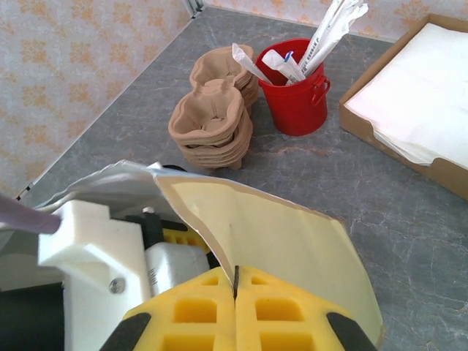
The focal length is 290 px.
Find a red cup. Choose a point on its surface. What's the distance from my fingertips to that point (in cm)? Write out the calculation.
Where the fingertips would meet: at (238, 280), depth ≈ 9.3 cm
Red cup: at (297, 105), depth ≈ 40.6 cm
Ahead = object depth - fingertip depth = 40.6 - 9.3 = 31.3 cm
Right of the fingertips ≈ 8.6 cm
Down from the fingertips ≈ -13.1 cm
Straight-line distance = √(ahead² + right² + down²) = √(31.3² + 8.6² + (-13.1)²) = 35.0 cm
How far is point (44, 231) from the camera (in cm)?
9.3
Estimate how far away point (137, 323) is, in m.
0.060
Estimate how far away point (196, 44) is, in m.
0.690
